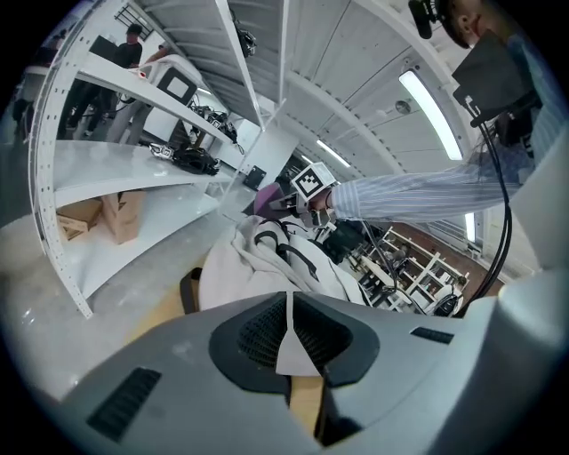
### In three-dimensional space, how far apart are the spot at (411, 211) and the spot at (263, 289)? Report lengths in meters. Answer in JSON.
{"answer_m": 0.300}

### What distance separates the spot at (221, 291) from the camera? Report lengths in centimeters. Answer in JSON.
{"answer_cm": 14.4}

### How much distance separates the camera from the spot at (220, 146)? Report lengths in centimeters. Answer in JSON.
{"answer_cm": 169.6}

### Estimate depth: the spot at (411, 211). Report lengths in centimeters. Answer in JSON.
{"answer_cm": 21.1}

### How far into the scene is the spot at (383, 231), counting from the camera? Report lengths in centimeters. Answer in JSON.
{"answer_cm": 414.2}

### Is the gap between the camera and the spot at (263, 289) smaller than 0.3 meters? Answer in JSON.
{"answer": true}

